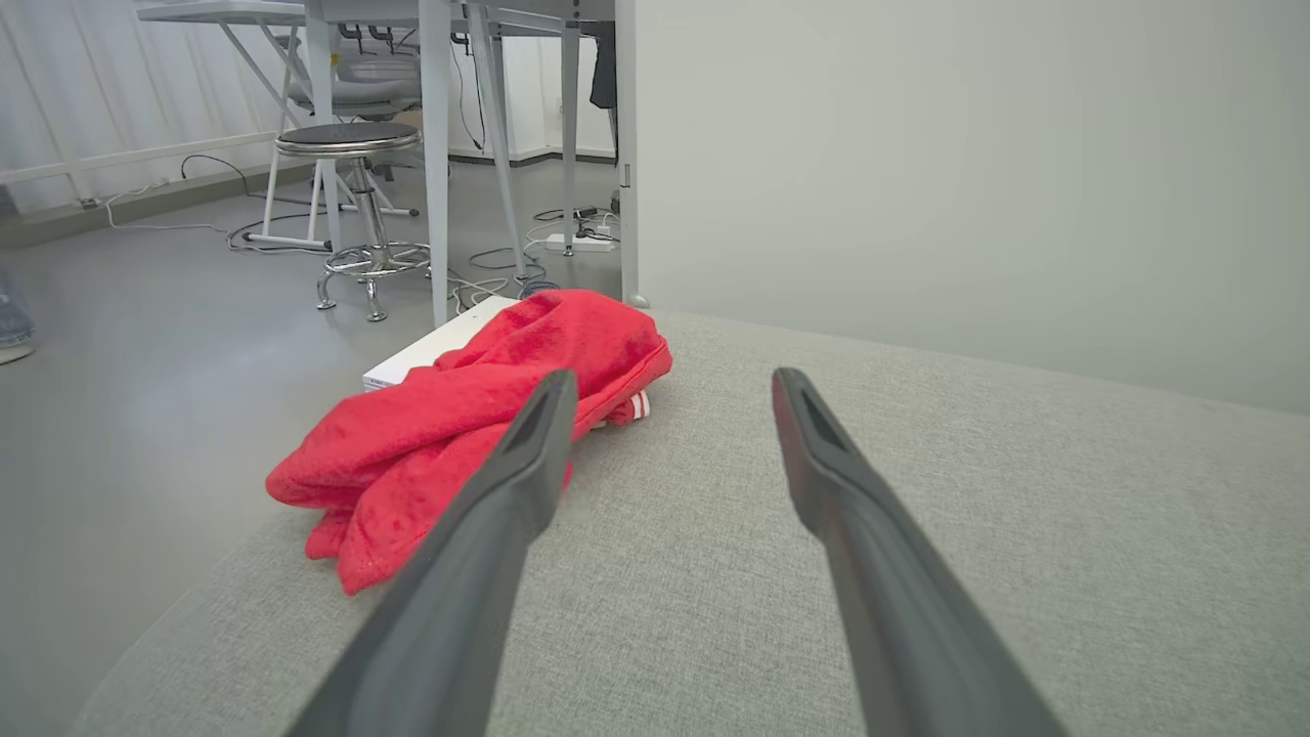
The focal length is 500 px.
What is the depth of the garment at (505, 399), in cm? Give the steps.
Actual size ≈ 22.3 cm
Opposite edges: (321, 517), (643, 313)
Size in pixels = √((643 - 321)² + (517 - 313)²) = 381 px
Depth = focal length · actual size / size in pixels = 500 · 22.3 / 381 = 29.3 cm
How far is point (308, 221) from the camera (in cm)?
200.8
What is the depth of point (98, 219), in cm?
203.3
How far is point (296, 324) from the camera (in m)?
1.323
